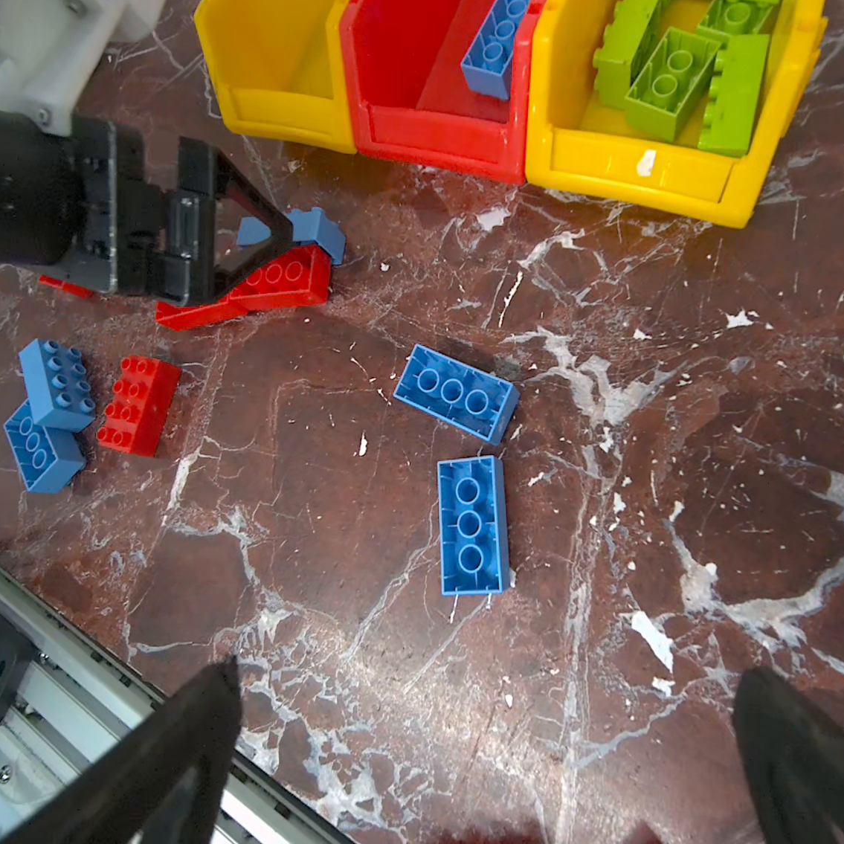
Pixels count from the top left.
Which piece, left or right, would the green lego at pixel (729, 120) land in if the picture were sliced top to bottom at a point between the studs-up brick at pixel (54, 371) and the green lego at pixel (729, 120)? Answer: right
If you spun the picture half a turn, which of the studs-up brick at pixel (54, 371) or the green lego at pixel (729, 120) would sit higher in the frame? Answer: the studs-up brick
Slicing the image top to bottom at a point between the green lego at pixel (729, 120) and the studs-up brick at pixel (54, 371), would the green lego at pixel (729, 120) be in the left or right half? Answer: right
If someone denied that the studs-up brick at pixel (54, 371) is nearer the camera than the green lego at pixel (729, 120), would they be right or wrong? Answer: right
